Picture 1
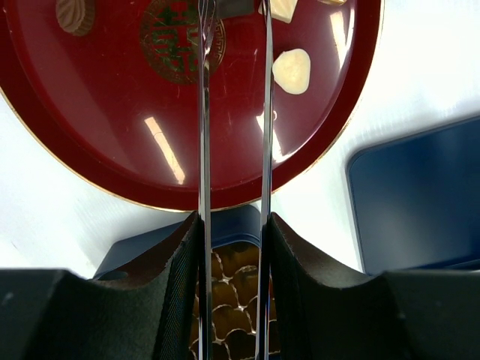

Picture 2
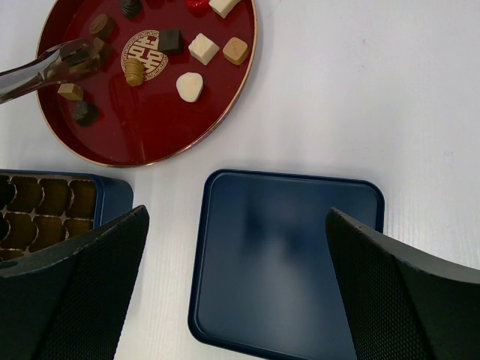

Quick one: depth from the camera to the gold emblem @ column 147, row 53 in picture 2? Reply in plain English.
37.6 cm from the camera.
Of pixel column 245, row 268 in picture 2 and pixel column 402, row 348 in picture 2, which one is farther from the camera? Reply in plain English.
That's pixel column 245, row 268 in picture 2.
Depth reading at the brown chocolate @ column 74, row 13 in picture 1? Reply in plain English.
About 21.8 cm from the camera.
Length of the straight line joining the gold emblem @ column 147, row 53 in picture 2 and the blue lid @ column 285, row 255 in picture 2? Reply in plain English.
I'd say 30.3 cm.
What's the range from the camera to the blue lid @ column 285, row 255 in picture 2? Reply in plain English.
About 30.6 cm from the camera.
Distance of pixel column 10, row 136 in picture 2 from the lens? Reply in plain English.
Depth: 41.7 cm.
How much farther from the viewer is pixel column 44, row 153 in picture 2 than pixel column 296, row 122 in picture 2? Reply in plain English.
It's 7.6 cm deeper.
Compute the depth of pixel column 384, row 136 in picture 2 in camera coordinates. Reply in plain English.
Looks like 29.9 cm.
